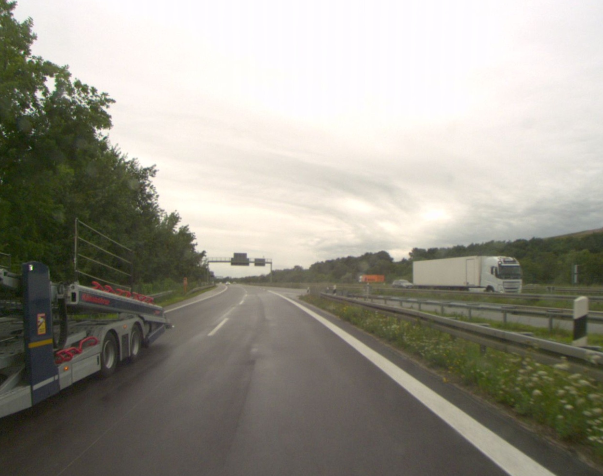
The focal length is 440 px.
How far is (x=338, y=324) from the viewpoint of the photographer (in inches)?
615

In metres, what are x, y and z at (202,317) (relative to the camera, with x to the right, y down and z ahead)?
(-4.62, 3.69, 19.76)

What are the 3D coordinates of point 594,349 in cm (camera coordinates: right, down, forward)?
(721, 277, 1091)

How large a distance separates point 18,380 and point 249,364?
4156 millimetres

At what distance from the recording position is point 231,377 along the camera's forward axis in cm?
745

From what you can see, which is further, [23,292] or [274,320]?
[274,320]

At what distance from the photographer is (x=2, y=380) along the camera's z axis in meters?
4.62

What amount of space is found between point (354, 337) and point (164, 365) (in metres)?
5.37

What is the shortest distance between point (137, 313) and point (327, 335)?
19.7ft

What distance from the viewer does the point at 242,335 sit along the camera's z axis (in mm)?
13241

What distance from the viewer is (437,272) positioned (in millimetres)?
50466

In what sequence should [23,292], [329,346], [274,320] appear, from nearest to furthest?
[23,292] < [329,346] < [274,320]

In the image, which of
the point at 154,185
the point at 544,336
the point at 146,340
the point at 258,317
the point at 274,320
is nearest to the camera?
the point at 146,340

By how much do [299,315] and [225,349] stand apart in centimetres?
927

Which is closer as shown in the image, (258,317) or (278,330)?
(278,330)

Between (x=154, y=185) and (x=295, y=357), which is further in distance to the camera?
(x=154, y=185)

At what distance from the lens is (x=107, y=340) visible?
23.2 ft

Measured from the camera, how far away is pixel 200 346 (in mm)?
11259

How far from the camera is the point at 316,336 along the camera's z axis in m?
12.5

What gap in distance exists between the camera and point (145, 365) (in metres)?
8.67

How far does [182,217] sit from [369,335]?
1925 inches

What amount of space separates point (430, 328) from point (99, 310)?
6.52 meters

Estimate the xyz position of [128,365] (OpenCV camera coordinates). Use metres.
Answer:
(-3.34, 2.43, 8.06)
